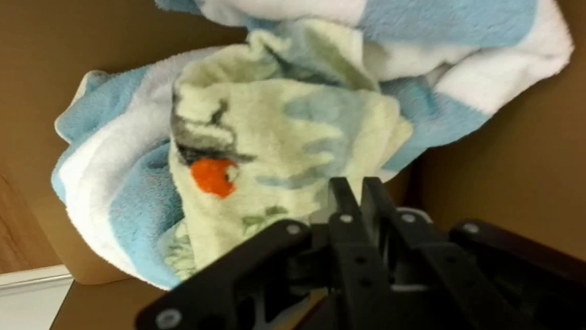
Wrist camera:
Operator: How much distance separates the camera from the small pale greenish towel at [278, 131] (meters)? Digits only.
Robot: 0.184
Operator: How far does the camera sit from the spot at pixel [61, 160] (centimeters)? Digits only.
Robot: 33.3
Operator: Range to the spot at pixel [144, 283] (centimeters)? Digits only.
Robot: 51.8
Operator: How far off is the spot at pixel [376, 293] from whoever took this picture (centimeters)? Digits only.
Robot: 8.5
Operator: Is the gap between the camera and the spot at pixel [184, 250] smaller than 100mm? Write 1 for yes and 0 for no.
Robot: 0
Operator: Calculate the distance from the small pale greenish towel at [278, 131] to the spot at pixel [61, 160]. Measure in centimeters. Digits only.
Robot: 24.7
